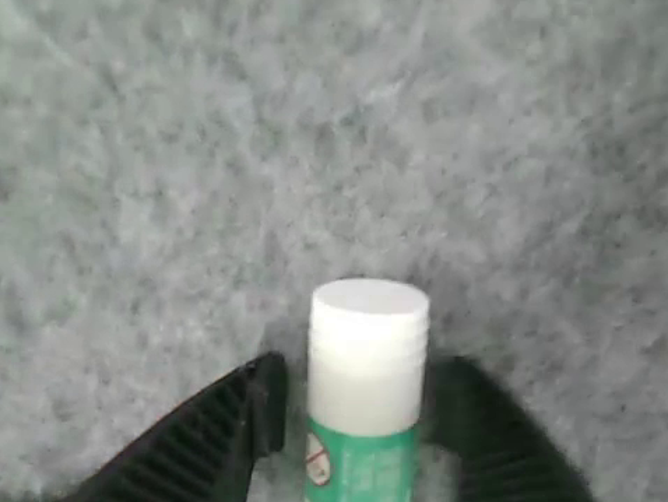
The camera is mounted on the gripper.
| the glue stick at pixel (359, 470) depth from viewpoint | 10 centimeters |
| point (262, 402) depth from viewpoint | 11 centimeters |
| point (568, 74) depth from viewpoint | 11 centimeters |
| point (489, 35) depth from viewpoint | 11 centimeters |
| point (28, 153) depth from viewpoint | 10 centimeters |
